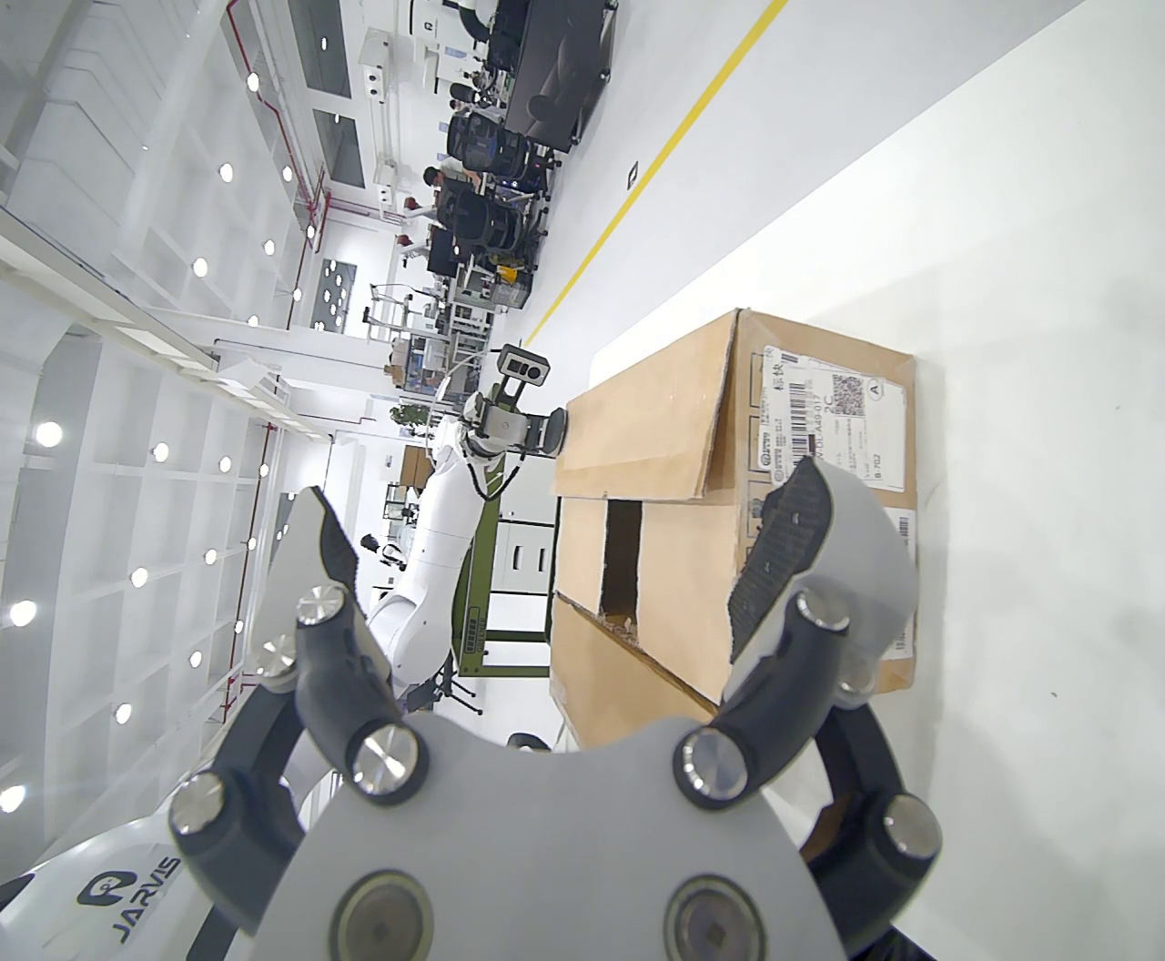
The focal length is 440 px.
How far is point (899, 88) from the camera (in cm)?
93.6
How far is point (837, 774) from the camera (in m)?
0.072
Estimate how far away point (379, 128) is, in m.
5.274
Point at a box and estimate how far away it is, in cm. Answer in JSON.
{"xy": [673, 455], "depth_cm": 29.6}
